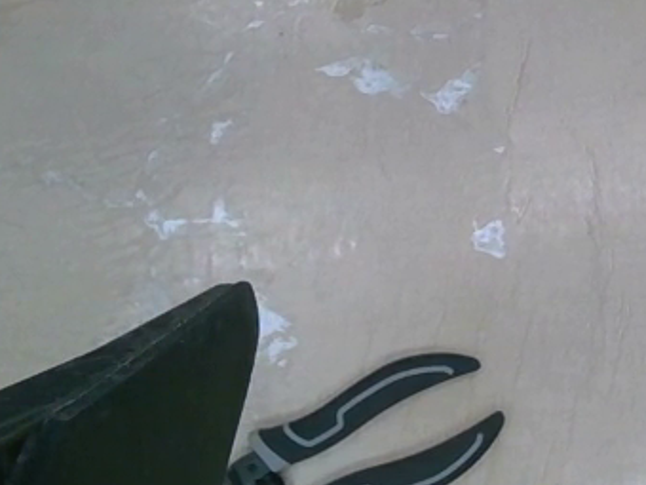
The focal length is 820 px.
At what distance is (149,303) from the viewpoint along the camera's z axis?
1.307 ft

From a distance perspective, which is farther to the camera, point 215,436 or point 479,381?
point 479,381

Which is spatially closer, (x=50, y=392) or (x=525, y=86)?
(x=50, y=392)

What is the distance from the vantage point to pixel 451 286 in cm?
37.9

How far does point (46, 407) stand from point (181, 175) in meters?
0.303

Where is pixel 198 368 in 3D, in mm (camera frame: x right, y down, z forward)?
(-17, 18, 129)

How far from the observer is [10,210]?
16.01 inches

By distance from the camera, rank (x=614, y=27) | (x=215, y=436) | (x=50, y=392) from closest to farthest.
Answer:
(x=50, y=392)
(x=215, y=436)
(x=614, y=27)

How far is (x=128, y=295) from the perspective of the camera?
0.400m

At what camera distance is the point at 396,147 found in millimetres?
382

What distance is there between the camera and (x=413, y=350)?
0.382m

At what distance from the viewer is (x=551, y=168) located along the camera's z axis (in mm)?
371

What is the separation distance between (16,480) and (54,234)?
1.087 ft

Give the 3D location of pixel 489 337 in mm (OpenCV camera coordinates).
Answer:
(77, 44, 377)

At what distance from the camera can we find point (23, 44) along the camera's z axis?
0.405 m

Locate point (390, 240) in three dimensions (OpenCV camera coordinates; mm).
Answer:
(32, -1, 383)

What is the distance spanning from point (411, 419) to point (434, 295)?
2.23 inches

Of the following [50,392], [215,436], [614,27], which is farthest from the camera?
[614,27]

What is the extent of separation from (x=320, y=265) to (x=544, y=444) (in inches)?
5.18

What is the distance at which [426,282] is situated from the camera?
380 millimetres

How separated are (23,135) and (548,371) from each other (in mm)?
261

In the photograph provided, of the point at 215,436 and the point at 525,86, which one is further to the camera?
the point at 525,86

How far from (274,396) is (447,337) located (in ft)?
0.268
